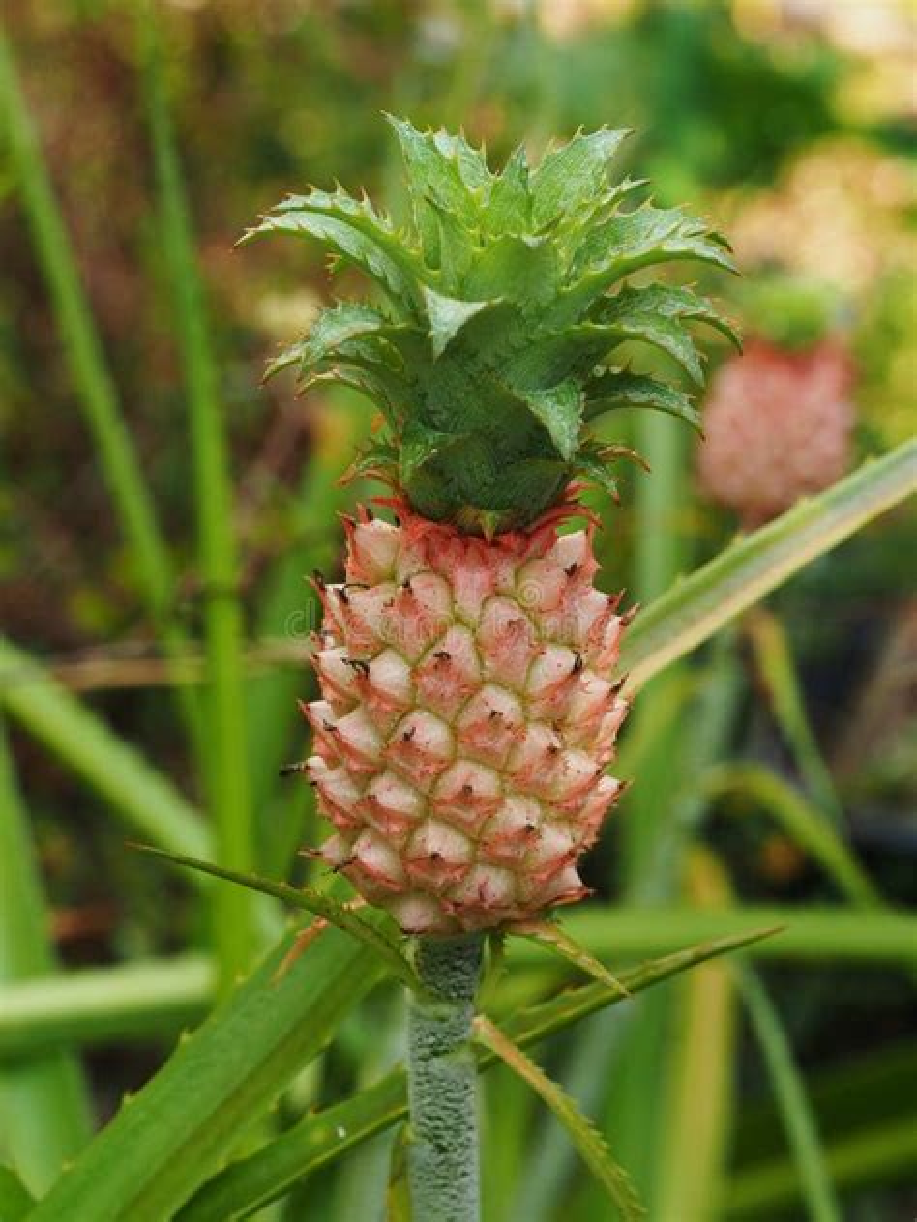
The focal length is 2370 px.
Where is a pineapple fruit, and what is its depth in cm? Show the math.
Pixel: (484, 521)
Endpoints: (443, 932), (519, 149)
Span in pixels = sqrt((519 - 443)**2 + (932 - 149)**2) = 787 px
Actual span ~ 11.9 cm
Distance from the camera = focal length * actual span / span in pixels = 2370 * 11.9 / 787 = 35.8 cm
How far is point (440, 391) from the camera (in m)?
0.357
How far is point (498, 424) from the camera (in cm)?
35.6
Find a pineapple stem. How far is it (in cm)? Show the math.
Pixel: (443, 1081)
Endpoints: (442, 1221), (445, 938)
Span in pixels = sqrt((445 - 442)**2 + (1221 - 938)**2) = 283 px
Actual span ~ 4.5 cm
Distance from the camera = focal length * actual span / span in pixels = 2370 * 4.5 / 283 = 37.7 cm
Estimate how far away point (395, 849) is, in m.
0.362
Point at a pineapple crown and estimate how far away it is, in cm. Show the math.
Pixel: (502, 321)
Endpoints: (304, 383), (691, 217)
Span in pixels = sqrt((691 - 304)**2 + (383 - 217)**2) = 421 px
Actual span ~ 6.4 cm
Distance from the camera = focal length * actual span / span in pixels = 2370 * 6.4 / 421 = 36.0 cm
